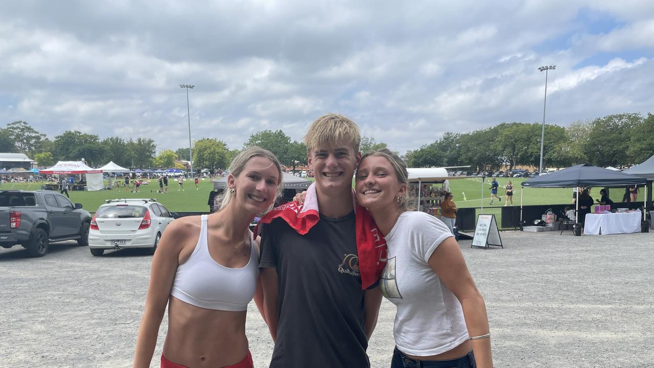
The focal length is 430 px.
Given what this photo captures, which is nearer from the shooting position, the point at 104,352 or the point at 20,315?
the point at 104,352

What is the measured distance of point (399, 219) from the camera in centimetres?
207

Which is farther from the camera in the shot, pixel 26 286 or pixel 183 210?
pixel 183 210

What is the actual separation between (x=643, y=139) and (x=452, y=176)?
226ft

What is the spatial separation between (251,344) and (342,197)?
11.7 feet

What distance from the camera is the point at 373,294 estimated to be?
2139 mm

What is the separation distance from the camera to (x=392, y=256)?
2.03m

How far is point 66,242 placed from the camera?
47.9 ft

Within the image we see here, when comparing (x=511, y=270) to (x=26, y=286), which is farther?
(x=511, y=270)

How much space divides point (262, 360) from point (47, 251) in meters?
10.5

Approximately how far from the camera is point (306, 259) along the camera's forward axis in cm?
193

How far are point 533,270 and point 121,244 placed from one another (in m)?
10.1

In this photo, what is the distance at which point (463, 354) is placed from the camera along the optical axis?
2.03 m

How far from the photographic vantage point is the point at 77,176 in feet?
176

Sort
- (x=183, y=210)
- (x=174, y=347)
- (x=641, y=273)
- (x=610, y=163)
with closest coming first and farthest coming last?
(x=174, y=347)
(x=641, y=273)
(x=183, y=210)
(x=610, y=163)

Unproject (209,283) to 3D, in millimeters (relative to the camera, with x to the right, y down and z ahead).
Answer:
(-549, 468, 2012)

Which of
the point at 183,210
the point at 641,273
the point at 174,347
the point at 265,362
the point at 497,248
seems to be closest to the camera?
the point at 174,347

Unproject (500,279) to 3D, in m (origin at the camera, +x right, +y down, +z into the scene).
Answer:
(3.43, 1.89, 8.49)

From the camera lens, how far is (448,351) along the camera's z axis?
2004mm

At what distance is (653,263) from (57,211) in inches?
611

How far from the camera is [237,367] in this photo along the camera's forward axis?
211cm

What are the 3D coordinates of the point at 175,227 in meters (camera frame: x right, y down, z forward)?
(-0.73, 0.21, 2.07)

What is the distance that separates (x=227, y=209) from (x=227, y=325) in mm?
571
